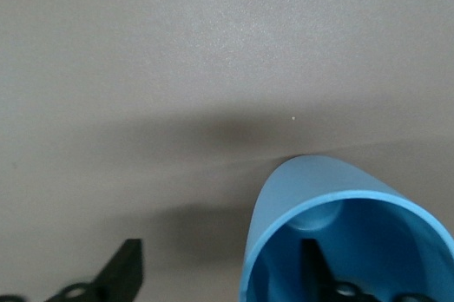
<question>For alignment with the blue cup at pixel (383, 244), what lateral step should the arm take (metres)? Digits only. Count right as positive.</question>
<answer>0.083</answer>
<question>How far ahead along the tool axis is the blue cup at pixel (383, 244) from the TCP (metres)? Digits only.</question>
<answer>0.008</answer>
